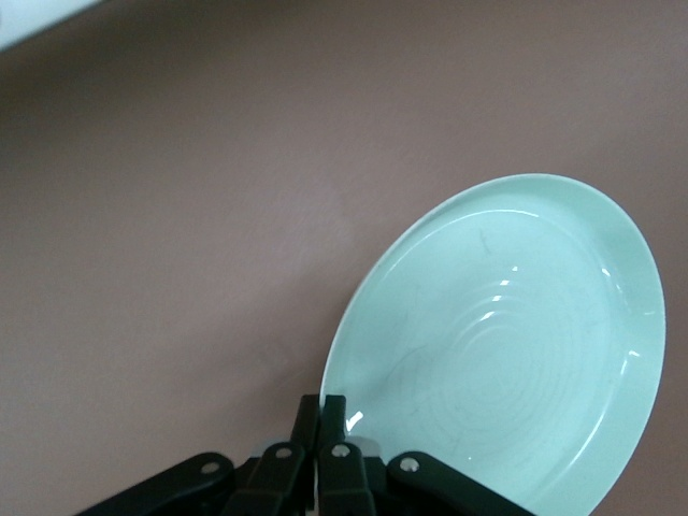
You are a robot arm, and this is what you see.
Relative to the camera, the surface at (573,228) sits at a depth of 17.5cm.
From the camera, the surface at (126,18) is more distant than the green plate at (516,355) by 10.4cm.
From the lens, the surface at (212,28) is about 28.8cm away.
Between the surface at (103,456) and the surface at (602,217), the lens is nearest to the surface at (602,217).
The surface at (190,343) has a depth from the camera of 28.5cm.
As the crow flies, the surface at (190,343) to the green plate at (516,355) is 21.0cm.
In camera coordinates, the surface at (72,372) has a depth of 28.1cm.
The distance separating the surface at (212,28) and the surface at (126,18) is roughly 5.9cm.
